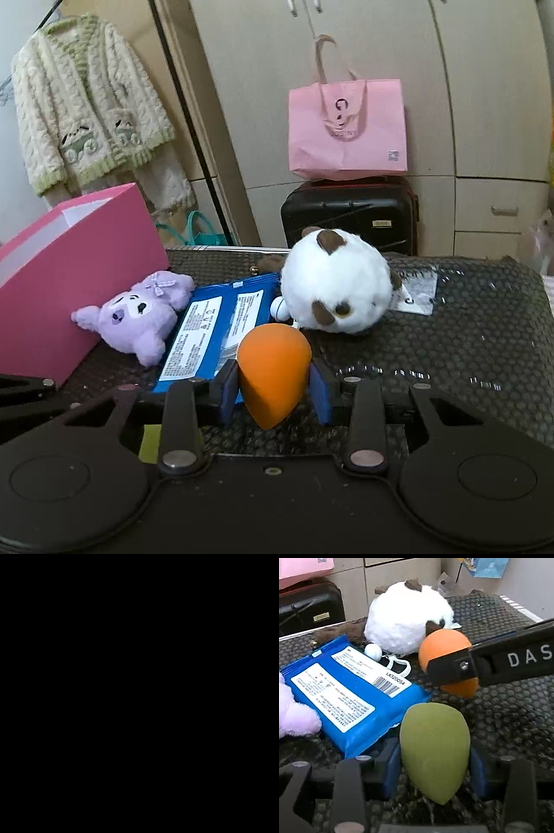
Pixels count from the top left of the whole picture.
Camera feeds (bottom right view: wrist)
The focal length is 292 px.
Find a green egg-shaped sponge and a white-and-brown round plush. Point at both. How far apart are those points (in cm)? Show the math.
Green egg-shaped sponge: pixel (434, 746), depth: about 13.9 cm
White-and-brown round plush: pixel (407, 624), depth: about 25.3 cm
Difference across the image: about 8.4 cm
Depth difference = 25.3 - 13.9 = 11.4 cm
Distance = sqrt(difference across the image^2 + depth difference^2) = sqrt(8.4^2 + 11.4^2) = 14.2 cm
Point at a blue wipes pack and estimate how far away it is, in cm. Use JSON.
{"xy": [351, 696], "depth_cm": 22.2}
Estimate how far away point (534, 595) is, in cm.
80.0
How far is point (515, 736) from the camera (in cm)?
21.1
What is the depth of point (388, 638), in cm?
26.4
